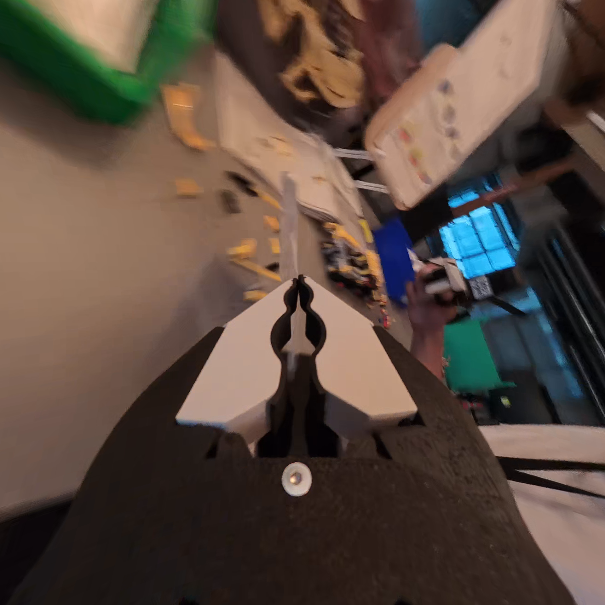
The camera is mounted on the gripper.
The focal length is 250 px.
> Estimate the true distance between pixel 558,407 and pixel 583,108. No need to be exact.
Close to 198 inches.
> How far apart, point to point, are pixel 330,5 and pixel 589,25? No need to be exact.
Approximately 199 inches.
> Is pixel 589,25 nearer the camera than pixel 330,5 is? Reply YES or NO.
NO
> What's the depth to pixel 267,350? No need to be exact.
Looks like 3 inches.
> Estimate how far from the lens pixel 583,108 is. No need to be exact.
Looks like 142 inches.
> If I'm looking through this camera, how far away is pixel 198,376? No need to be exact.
About 3 inches.
